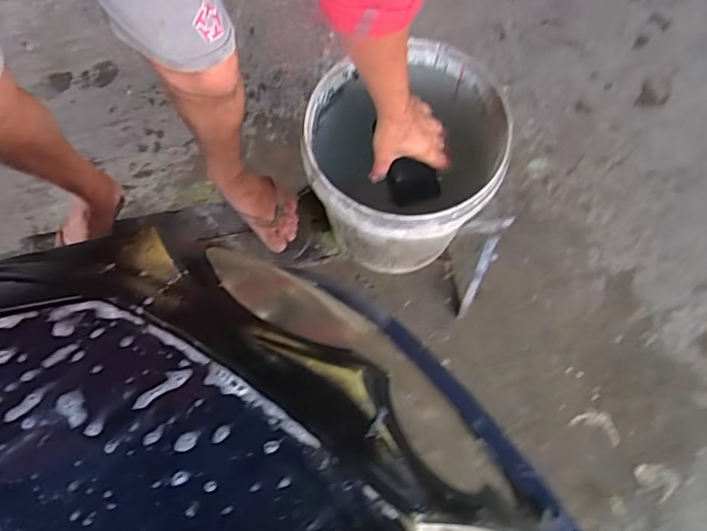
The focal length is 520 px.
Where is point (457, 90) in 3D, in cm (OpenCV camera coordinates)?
(17.5, -29.5, 87.6)

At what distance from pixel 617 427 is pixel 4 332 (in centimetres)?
152.6

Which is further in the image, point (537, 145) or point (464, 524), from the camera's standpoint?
point (537, 145)

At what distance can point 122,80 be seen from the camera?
179.1cm

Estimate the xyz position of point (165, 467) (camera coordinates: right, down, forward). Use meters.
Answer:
(-0.111, 0.120, 0.307)

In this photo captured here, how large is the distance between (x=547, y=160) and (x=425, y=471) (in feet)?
4.960

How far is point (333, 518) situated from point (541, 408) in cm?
131.2

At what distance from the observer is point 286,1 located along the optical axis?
184.9cm

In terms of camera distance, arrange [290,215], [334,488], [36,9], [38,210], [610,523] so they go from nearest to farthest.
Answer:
[334,488] → [290,215] → [610,523] → [38,210] → [36,9]

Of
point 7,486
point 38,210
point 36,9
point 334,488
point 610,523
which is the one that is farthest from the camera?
point 36,9

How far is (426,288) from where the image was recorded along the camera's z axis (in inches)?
59.61

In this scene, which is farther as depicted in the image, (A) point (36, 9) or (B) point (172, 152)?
(A) point (36, 9)

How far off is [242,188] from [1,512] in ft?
2.718

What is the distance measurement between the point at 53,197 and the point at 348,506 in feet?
5.409

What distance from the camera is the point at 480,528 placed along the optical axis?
1.280 feet

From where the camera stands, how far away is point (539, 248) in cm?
153.7

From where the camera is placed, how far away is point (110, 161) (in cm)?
170.9

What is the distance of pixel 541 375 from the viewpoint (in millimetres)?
1492

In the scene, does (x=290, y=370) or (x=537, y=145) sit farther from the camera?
(x=537, y=145)

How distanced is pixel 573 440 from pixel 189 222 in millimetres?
1160

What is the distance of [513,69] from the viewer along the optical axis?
71.95 inches

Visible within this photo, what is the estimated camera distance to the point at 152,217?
104.6 centimetres

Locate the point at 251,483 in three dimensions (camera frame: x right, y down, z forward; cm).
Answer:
(-6.2, 13.3, 31.6)
